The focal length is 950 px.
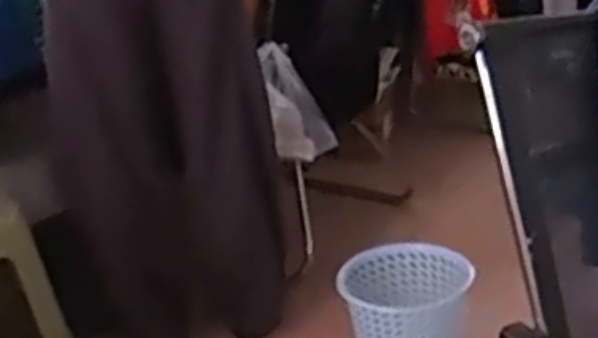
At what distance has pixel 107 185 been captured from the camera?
2.09m

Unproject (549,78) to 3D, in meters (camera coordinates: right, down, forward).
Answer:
(0.253, -0.091, 0.953)

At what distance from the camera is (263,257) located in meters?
2.04

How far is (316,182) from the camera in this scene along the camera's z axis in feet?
8.98

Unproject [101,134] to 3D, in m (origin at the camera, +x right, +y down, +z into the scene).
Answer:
(-0.422, -0.073, 2.038)

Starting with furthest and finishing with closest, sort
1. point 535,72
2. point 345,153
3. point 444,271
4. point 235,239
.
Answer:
point 345,153, point 235,239, point 444,271, point 535,72

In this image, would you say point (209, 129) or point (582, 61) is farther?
point (209, 129)

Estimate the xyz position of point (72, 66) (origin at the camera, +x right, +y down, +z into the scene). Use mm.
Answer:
(-457, -208, 1933)

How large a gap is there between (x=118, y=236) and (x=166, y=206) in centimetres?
14.1

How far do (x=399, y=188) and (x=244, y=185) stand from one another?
2.546 ft

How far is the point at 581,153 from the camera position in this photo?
1014 mm

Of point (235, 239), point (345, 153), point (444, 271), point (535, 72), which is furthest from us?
point (345, 153)

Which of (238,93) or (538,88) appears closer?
(538,88)

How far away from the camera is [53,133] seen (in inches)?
81.00

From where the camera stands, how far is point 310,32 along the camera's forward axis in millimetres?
2210

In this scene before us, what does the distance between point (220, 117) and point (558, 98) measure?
1073mm

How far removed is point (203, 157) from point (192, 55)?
238mm

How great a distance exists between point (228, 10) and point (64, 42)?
33.2 centimetres

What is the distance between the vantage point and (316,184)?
9.021ft

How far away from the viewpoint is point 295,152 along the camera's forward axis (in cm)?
218.5

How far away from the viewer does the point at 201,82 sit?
1923mm

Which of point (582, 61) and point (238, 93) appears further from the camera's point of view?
point (238, 93)

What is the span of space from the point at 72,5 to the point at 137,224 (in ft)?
1.70
